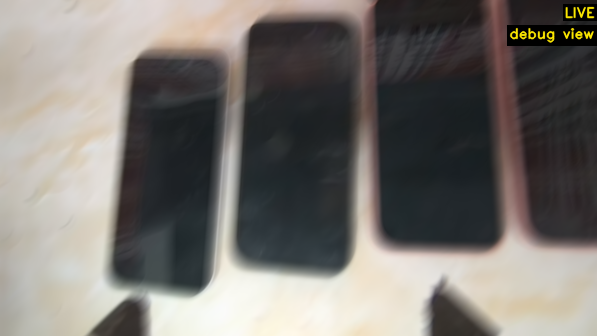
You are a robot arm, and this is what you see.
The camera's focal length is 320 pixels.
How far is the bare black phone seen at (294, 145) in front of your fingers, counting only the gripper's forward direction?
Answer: Roughly 12.0 cm ahead of the tips.
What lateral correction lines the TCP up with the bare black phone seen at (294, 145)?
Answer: It comes to 0.7 cm right.
